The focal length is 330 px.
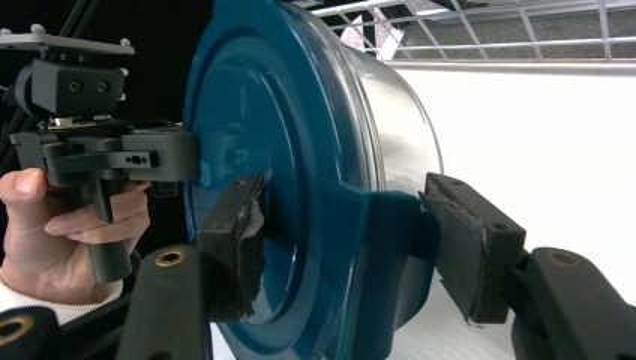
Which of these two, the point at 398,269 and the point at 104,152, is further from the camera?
the point at 104,152

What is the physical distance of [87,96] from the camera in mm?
216

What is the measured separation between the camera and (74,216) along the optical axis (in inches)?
8.14

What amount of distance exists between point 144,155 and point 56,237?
0.390 feet

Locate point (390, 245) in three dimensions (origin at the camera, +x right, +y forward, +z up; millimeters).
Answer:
(16, 70, -14)

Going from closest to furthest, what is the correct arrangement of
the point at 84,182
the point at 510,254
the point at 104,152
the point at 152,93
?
the point at 510,254, the point at 104,152, the point at 84,182, the point at 152,93

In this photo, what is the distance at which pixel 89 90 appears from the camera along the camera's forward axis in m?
0.22

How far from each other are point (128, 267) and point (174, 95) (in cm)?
100.1

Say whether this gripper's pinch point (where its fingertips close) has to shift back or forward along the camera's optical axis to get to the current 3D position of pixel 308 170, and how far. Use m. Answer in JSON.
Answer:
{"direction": "back", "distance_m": 0.032}

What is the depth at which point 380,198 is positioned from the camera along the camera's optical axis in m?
0.07

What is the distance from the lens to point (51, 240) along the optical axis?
21.6cm

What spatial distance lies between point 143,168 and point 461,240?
15.7 cm

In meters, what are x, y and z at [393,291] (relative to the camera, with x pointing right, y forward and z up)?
(0.017, 0.075, -0.026)

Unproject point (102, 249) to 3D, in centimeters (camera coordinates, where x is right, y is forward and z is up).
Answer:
(-14.7, 22.2, -4.8)

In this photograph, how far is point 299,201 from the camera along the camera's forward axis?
0.08 metres

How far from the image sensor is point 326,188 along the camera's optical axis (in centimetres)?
7.5

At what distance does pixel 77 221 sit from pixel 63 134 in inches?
2.19

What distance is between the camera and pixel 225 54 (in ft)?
0.41

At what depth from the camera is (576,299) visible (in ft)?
0.17

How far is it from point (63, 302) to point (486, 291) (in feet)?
0.95

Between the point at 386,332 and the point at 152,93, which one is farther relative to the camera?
the point at 152,93

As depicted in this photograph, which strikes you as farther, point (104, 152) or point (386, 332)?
point (104, 152)

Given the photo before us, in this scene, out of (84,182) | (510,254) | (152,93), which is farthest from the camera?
(152,93)

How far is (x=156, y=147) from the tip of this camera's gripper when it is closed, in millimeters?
105

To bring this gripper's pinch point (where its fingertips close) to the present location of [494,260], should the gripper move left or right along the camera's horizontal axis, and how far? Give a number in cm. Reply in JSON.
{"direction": "right", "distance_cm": 2.7}

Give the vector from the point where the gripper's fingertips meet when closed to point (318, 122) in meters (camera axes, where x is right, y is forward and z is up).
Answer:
(-0.009, -0.036, 0.020)

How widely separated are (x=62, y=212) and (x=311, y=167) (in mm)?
215
